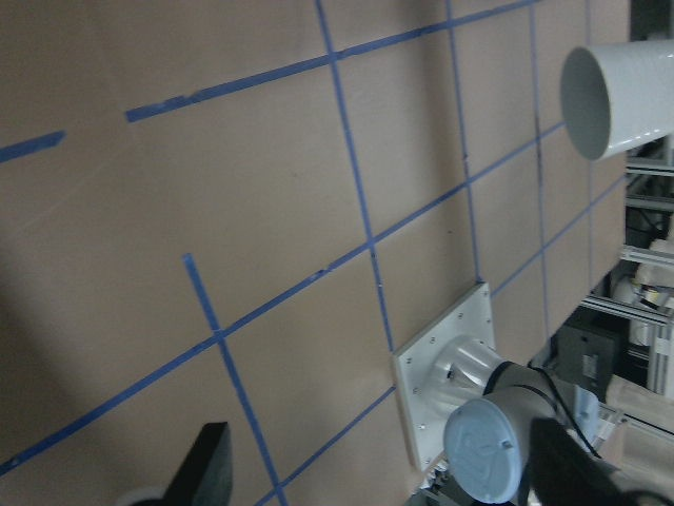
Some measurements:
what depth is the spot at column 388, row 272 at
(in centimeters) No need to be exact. Roughly 70 cm
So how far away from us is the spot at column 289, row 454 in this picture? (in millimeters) Roughly 643 mm
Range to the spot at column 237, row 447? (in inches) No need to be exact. Roughly 23 in
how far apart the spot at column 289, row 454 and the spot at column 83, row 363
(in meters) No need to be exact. Roughly 0.31 m
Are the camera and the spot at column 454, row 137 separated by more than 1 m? No
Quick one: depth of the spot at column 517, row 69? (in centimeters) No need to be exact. Roughly 83 cm
